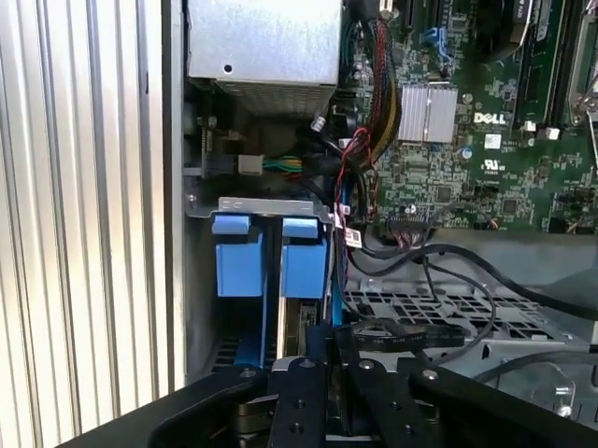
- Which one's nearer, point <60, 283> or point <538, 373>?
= point <538, 373>
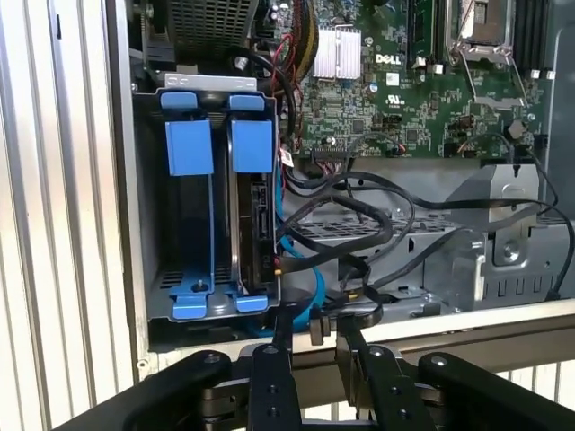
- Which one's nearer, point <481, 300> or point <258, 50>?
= point <481, 300>
